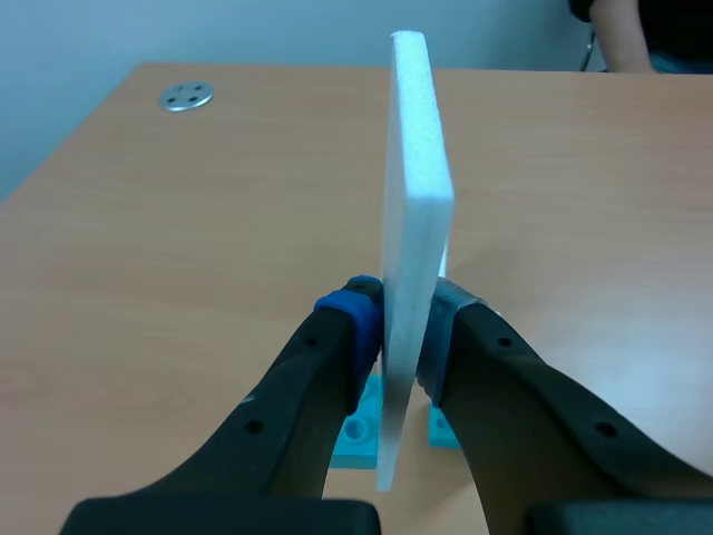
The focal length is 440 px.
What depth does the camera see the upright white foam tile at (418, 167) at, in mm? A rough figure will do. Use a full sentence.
In camera coordinates, the upright white foam tile at (418, 167) has a depth of 64 millimeters.
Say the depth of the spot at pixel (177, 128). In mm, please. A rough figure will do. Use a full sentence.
The image puts the spot at pixel (177, 128) at a depth of 547 millimeters.
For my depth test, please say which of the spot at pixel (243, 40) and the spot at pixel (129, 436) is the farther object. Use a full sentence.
Of the spot at pixel (243, 40) and the spot at pixel (129, 436), the one sitting further away is the spot at pixel (243, 40).
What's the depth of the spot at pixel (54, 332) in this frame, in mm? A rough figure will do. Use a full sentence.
From where the picture was taken, the spot at pixel (54, 332) is about 364 millimeters away.
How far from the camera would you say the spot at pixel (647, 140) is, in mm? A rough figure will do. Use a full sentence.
The depth of the spot at pixel (647, 140) is 474 millimeters.
